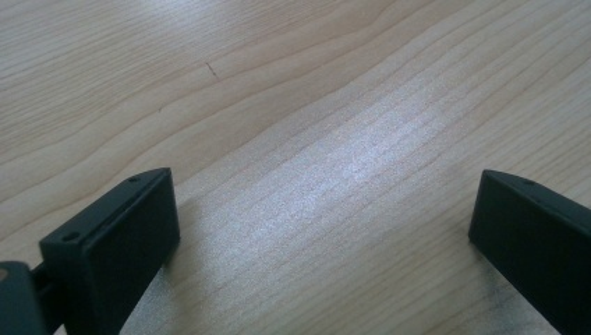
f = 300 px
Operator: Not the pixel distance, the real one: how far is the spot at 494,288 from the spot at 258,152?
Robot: 9.2cm
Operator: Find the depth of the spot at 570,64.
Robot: 13.1cm
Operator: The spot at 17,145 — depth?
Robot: 11.7cm
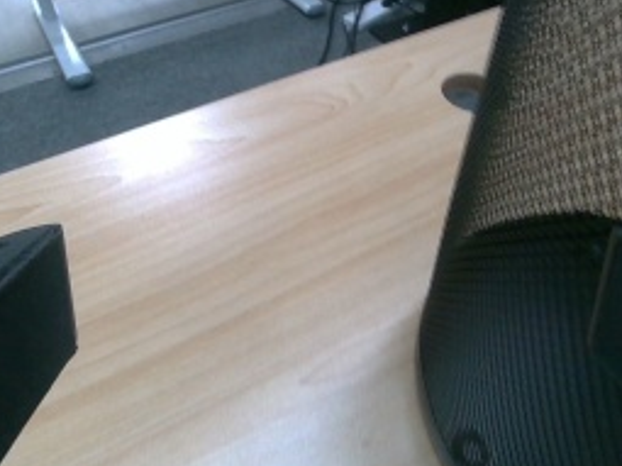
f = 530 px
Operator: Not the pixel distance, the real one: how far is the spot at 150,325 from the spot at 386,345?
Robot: 11.7cm
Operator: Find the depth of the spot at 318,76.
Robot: 40.4cm
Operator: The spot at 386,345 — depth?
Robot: 26.1cm
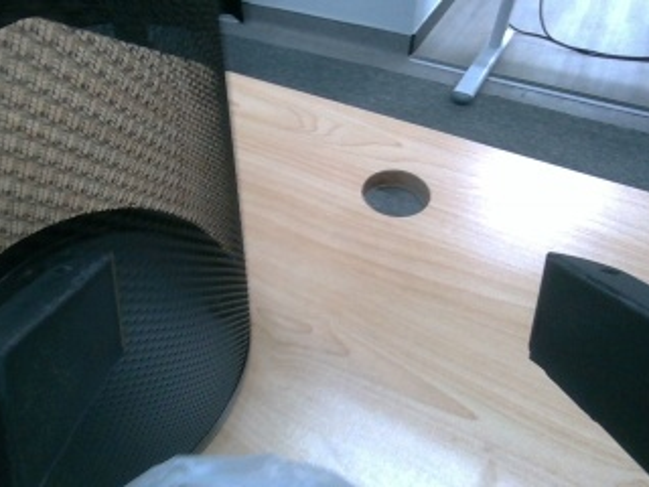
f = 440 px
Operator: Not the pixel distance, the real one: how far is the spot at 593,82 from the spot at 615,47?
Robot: 27.1cm
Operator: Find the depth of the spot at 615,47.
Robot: 170.2cm
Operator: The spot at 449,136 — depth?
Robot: 38.3cm
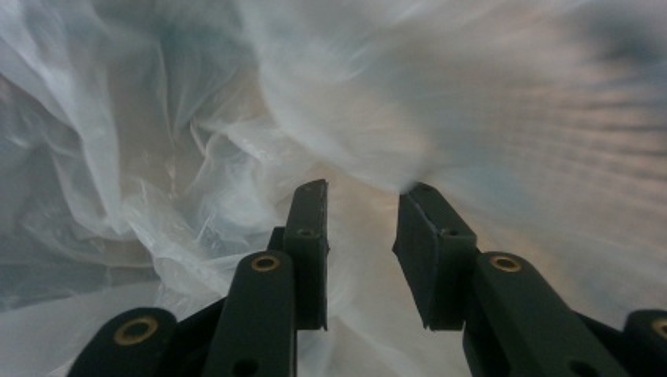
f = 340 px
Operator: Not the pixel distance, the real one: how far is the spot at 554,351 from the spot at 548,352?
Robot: 0.1cm
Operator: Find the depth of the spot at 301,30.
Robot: 14.2cm
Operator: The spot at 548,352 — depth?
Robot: 4.9cm
